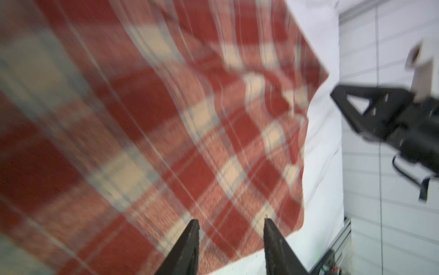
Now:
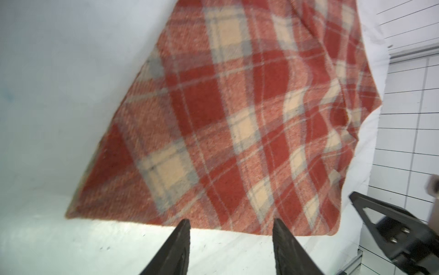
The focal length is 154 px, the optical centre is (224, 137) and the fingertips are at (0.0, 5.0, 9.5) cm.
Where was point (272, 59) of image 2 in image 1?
[132, 84]
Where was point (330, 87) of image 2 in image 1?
[247, 82]
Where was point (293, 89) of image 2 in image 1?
[187, 106]
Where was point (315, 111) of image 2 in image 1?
[238, 113]
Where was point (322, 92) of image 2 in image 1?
[239, 89]
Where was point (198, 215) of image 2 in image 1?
out of view
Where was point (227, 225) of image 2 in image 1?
out of view
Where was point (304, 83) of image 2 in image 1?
[202, 94]
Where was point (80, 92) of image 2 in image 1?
out of view
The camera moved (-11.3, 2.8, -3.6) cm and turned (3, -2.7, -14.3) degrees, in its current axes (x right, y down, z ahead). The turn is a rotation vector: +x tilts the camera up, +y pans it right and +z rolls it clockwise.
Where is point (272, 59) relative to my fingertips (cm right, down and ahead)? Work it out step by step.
Same point in image 1: (132, 84)
Lens distortion: small
Corrected for the turn = (132, 84) rotated by (-3, 2.7, 14.3) degrees = (157, 75)
Shift in x = 157 − 272 = -115 px
Pixels from centre = 157 − 224 = -67 px
Depth = (focal length × move right − pixels from centre × move ahead) ÷ shift = (154 × (-11.3) − (-67) × (-3.6)) ÷ (-115) = (-1740.2 − 241.2) ÷ (-115) = -1981.4 ÷ (-115) = 17.2 cm
Right of the camera ≈ 5.4 cm
Down from the camera ≈ -8.2 cm
From the fingertips = (right, down, depth) − fingertips = (5.4, -8.2, 17.2) − (0.0, 5.0, 9.5) = (5.4, -13.2, 7.7) cm
Is that point where the fingertips would close? no
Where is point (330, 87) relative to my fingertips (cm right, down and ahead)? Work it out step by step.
Same point in image 1: (247, 82)
Lens distortion: small
Corrected for the turn = (247, 82) rotated by (-3, 2.7, 14.3) degrees = (266, 99)
Shift in x = 266 − 330 = -64 px
Pixels from centre = 266 − 224 = 42 px
Depth = (focal length × move right − pixels from centre × move ahead) ÷ shift = (154 × (-11.3) − 42 × (-3.6)) ÷ (-64) = (-1740.2 − (-151.2)) ÷ (-64) = -1589 ÷ (-64) = 24.8 cm
Right of the camera ≈ 17.1 cm
Down from the camera ≈ -7.6 cm
From the fingertips = (right, down, depth) − fingertips = (17.1, -7.6, 24.8) − (0.0, 5.0, 9.5) = (17.1, -12.6, 15.3) cm
Is that point where the fingertips would close? no
